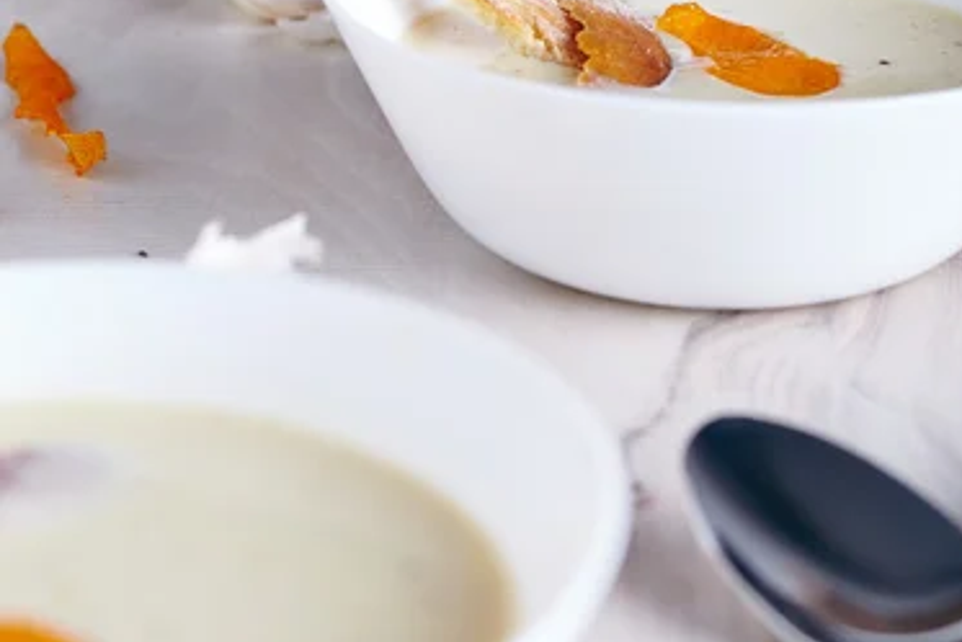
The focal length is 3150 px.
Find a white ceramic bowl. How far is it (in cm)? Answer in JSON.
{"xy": [738, 158], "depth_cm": 59.5}
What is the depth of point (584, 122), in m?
0.595
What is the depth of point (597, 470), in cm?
49.4
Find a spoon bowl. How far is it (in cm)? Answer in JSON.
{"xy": [834, 558], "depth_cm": 52.5}
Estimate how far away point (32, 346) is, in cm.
54.5
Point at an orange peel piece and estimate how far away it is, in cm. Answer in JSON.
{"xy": [749, 55], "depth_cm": 67.3}
